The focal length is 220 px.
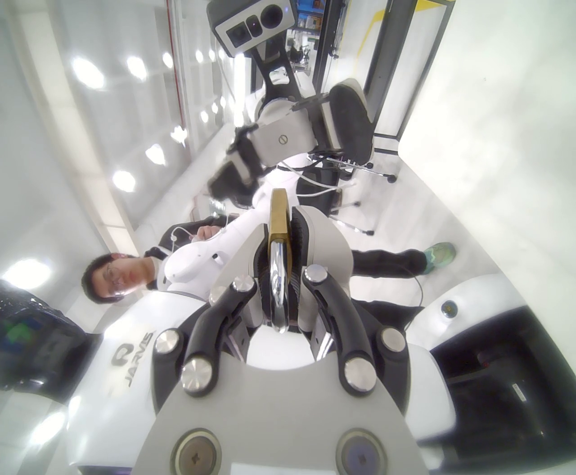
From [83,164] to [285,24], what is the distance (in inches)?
148.83

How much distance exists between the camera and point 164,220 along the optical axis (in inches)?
158.57

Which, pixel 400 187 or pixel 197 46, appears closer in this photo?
pixel 400 187

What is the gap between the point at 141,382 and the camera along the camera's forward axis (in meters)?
0.273

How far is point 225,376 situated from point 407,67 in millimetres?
2240

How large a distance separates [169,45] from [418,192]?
4.725 meters

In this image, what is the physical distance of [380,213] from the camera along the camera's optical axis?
5.921 feet

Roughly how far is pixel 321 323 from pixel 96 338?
1.673 ft

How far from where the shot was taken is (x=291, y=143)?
20.6cm

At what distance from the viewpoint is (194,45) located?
3.936 m

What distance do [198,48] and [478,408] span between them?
581.2cm

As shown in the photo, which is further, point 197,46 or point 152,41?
point 197,46

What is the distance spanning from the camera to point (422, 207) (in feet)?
4.249

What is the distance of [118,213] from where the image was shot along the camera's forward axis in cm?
309.4

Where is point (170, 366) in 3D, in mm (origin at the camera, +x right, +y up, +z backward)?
(-36, -43, -65)

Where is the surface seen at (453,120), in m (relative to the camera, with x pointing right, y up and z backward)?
(0.287, 0.187, -0.353)

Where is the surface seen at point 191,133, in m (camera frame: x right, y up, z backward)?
(-2.093, 2.128, -4.732)

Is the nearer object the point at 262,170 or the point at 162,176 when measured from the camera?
the point at 262,170

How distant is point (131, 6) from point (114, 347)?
463.6 cm

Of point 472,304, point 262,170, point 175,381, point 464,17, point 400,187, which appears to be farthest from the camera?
point 400,187

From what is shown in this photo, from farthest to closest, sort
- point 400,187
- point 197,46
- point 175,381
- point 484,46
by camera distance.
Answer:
point 197,46 → point 400,187 → point 484,46 → point 175,381

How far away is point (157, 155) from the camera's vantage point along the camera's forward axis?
4059 mm

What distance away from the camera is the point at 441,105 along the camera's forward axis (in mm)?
385
